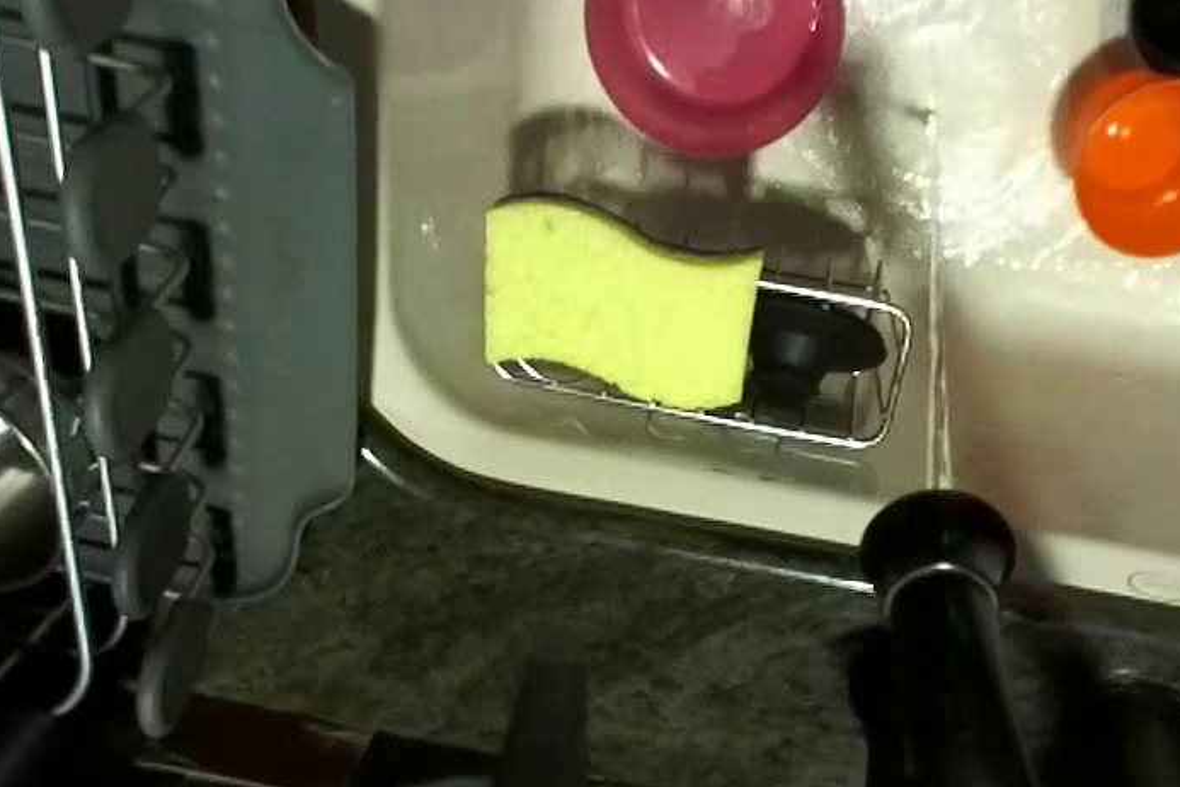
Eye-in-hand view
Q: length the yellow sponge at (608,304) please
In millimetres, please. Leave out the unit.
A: 113
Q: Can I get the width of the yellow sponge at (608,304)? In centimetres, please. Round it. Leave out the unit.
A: 7
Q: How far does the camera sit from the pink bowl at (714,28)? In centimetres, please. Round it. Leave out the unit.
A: 59
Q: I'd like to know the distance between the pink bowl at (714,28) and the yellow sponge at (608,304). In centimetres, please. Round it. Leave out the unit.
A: 17
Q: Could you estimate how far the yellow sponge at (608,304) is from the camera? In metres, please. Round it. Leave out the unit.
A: 0.52
